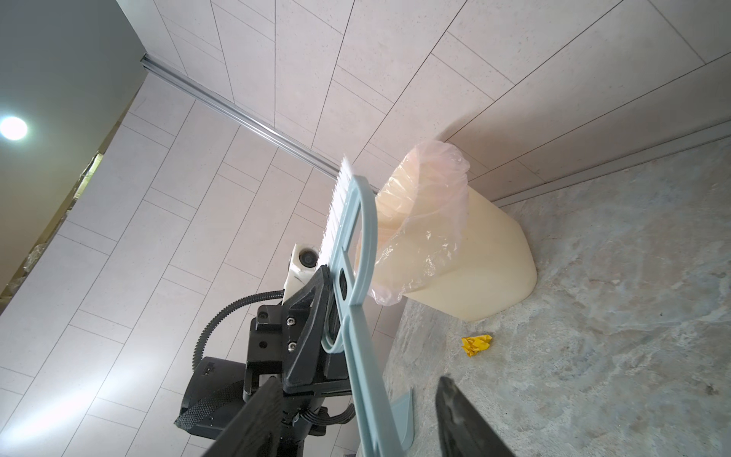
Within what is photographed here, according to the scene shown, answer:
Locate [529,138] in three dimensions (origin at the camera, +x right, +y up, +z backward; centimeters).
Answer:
(31.7, 18.1, -45.7)

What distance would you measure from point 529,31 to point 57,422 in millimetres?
1210

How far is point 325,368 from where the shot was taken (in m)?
0.213

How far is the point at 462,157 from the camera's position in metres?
0.407

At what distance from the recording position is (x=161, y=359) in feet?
2.303

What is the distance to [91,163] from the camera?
0.720m

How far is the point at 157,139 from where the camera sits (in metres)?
0.751

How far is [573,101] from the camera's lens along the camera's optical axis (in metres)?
0.374

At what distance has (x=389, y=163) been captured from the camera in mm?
708

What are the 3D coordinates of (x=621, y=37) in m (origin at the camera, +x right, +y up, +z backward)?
(0.309, 0.226, -0.296)

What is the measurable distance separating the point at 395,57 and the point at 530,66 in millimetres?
199

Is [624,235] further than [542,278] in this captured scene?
No

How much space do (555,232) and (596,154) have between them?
0.135m

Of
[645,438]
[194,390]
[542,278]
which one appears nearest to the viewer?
[194,390]

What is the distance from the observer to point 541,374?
0.374 m

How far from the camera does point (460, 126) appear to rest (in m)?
0.497

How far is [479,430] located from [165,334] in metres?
0.867

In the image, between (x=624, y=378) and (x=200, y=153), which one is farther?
(x=200, y=153)

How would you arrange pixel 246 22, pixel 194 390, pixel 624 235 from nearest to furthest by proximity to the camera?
pixel 194 390 → pixel 624 235 → pixel 246 22

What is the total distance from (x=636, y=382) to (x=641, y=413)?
28mm

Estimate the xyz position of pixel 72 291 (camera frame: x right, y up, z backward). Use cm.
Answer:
(-73.4, -10.6, -67.2)

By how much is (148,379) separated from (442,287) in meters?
0.795

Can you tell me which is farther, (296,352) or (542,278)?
(542,278)
